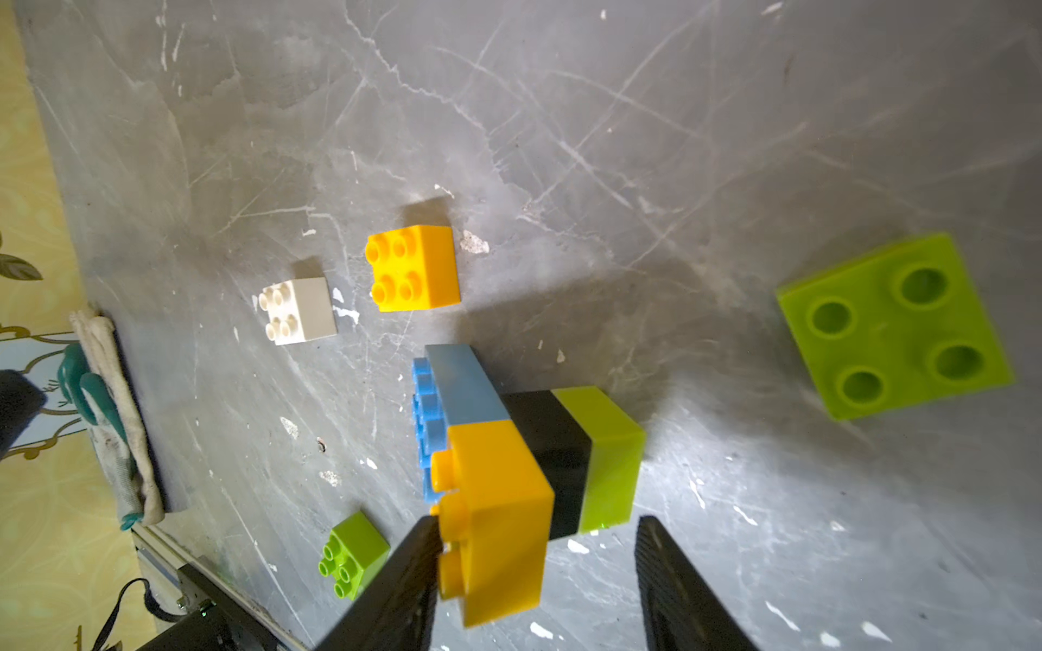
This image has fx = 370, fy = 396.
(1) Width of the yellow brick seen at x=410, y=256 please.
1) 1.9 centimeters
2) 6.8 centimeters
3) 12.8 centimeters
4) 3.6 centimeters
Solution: 4)
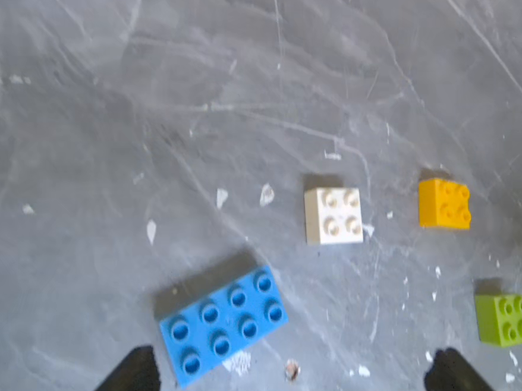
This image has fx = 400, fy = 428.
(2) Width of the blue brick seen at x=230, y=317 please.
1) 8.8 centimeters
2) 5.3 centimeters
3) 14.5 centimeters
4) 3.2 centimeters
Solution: 4)
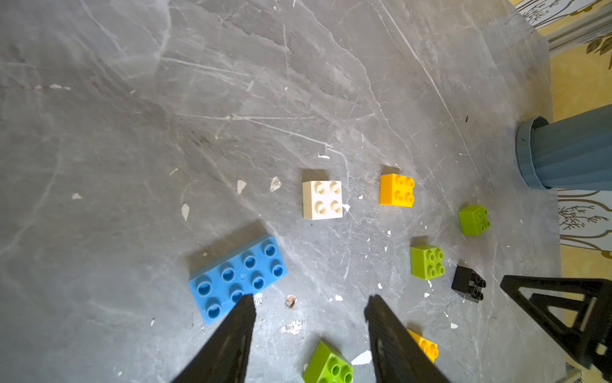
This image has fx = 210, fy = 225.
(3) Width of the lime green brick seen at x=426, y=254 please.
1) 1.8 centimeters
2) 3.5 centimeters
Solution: 2)
